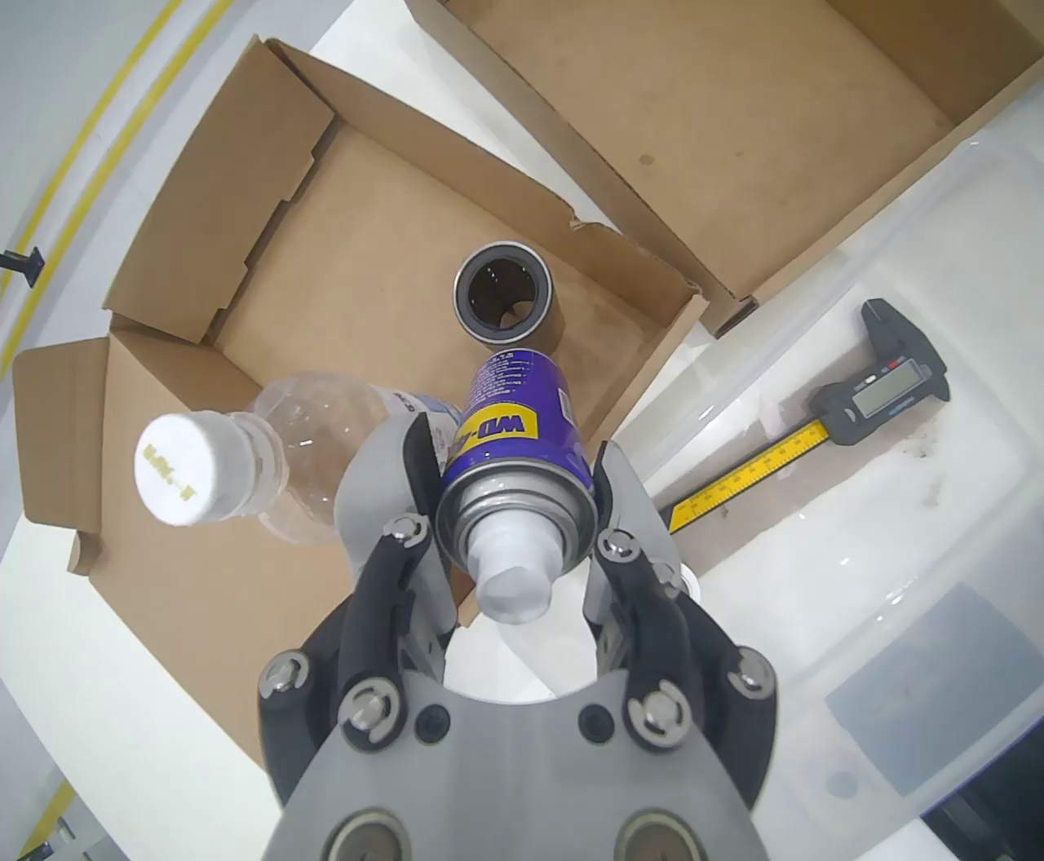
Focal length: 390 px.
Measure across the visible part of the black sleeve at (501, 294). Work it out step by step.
Real span ≈ 5.4 cm
Edges: (452, 288), (557, 301)
Apparent span = sqrt((557 - 452)^2 + (301 - 288)^2) = 106 px
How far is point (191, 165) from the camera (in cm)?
23.1
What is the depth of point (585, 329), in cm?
25.3
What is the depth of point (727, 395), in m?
0.24
